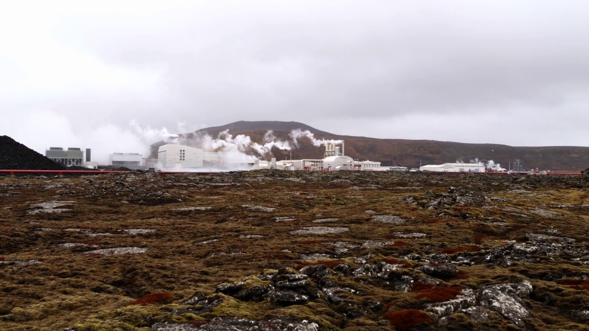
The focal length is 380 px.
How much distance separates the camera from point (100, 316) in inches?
345

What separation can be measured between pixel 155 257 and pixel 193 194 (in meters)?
28.5

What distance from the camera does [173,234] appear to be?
2137cm

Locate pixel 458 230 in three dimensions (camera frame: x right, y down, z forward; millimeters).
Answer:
(9406, 3710, 21442)

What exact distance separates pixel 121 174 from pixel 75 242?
50327 mm

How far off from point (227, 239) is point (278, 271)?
8704 millimetres

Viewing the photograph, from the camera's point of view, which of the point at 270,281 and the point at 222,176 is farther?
the point at 222,176

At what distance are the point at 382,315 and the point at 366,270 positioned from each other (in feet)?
11.5

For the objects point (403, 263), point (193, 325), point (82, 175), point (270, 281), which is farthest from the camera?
point (82, 175)

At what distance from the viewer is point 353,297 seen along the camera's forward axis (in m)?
10.1

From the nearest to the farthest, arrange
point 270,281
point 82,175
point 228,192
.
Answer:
point 270,281 < point 228,192 < point 82,175

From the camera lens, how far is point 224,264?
14780 millimetres

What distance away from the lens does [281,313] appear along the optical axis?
8.48 m

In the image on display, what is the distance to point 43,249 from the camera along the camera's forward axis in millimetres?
17115

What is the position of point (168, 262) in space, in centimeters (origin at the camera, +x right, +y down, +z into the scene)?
(-497, 382, 1501)

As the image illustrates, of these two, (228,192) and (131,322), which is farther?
(228,192)

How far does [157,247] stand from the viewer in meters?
18.1

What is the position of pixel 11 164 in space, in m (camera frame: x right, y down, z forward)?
(-51.15, -0.19, 69.74)

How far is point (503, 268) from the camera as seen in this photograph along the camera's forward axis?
502 inches

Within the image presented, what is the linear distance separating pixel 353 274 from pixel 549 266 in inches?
268

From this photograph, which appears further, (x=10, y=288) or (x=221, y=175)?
(x=221, y=175)

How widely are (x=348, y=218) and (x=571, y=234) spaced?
1317cm

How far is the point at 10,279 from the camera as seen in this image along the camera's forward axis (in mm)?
12498
